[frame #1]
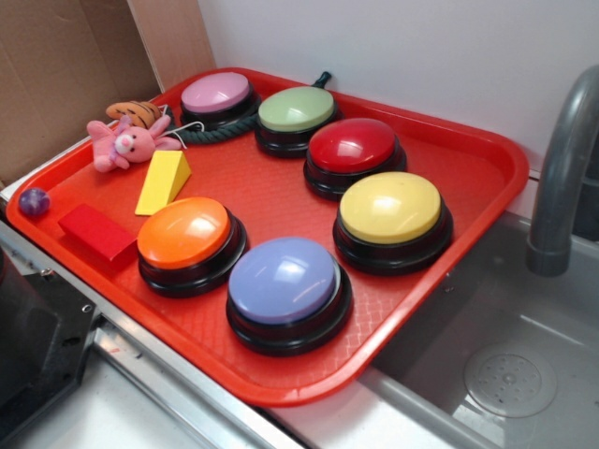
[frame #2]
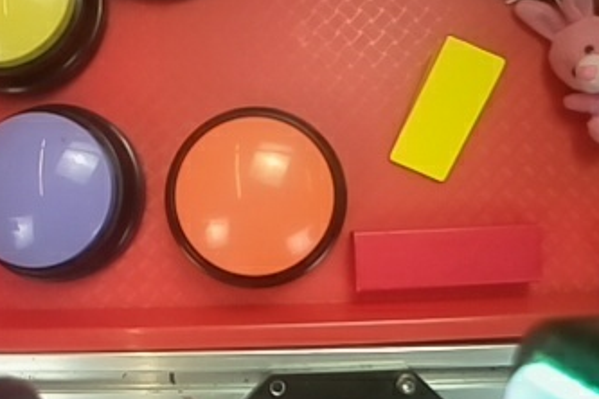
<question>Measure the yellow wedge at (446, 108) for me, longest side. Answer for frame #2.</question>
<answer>approximately 6.5 centimeters</answer>
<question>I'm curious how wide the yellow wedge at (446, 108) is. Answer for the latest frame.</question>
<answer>approximately 3.1 centimeters</answer>
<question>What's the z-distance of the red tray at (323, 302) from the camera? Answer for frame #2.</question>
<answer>approximately 29.1 centimeters</answer>
